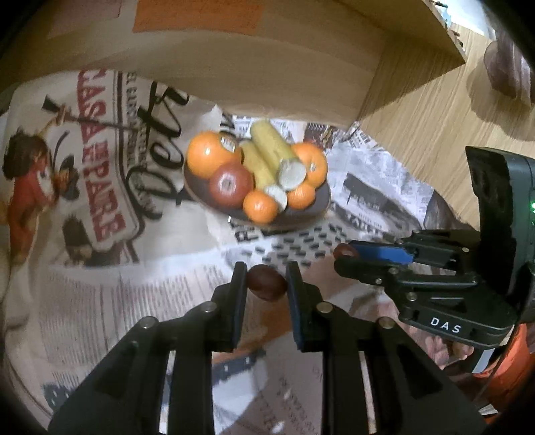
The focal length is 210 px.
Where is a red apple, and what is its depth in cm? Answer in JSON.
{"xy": [231, 181], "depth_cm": 19.6}
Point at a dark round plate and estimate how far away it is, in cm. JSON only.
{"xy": [290, 219], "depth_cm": 22.3}
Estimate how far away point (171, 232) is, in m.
0.19
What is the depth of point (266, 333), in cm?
14.0
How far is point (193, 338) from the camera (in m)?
0.06
